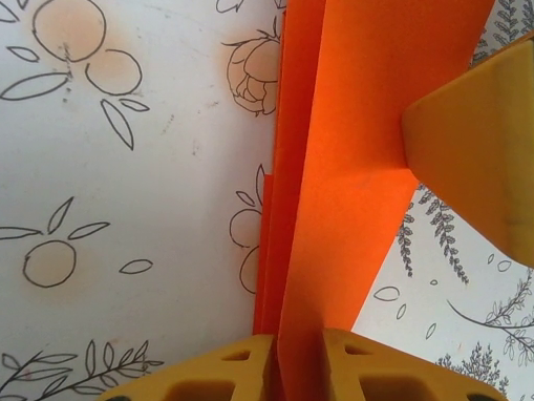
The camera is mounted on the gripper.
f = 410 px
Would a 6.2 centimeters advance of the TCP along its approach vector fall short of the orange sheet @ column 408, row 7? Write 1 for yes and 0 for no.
0
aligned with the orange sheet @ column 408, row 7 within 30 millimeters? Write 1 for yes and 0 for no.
0
